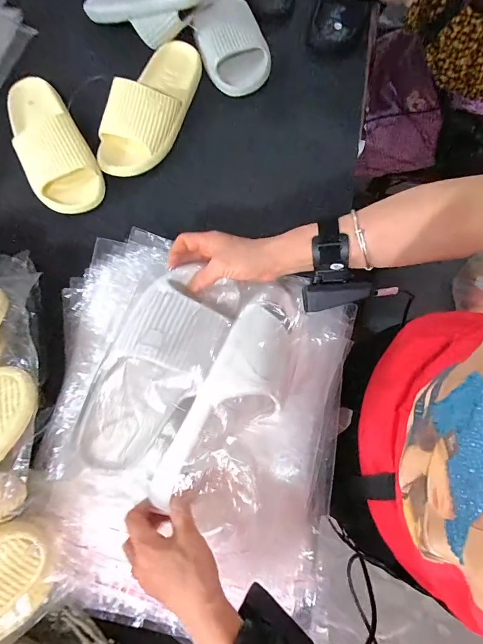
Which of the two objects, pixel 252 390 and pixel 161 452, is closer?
pixel 252 390

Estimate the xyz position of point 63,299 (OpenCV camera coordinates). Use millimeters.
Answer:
(-241, -30, 484)

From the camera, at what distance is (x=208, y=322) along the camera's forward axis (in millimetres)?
385

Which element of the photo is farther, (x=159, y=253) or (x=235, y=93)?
(x=235, y=93)

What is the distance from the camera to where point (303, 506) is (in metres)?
0.415

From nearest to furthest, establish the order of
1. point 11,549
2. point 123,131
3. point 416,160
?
1. point 11,549
2. point 123,131
3. point 416,160

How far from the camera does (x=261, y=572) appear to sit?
40.1 cm

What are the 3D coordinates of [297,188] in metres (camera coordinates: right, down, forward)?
(0.156, -0.371, 0.992)

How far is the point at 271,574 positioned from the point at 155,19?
81.9cm

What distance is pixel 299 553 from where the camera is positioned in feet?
1.384

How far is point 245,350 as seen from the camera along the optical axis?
35.8 centimetres

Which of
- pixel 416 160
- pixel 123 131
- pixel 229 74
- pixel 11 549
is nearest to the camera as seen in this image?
pixel 11 549

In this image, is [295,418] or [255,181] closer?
[295,418]

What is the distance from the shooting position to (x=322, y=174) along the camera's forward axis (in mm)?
954

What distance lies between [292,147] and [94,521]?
34.95 inches

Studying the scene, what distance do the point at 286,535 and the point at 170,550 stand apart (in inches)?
6.11

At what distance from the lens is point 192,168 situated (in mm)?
666

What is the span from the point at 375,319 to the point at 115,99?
1.744 feet

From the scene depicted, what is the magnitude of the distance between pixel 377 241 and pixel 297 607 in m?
0.420

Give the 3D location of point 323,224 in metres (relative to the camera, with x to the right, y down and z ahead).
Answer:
(0.240, -0.284, 1.041)

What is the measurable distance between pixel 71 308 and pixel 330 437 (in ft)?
1.225

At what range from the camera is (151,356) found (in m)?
0.361

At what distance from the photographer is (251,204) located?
1.021 m
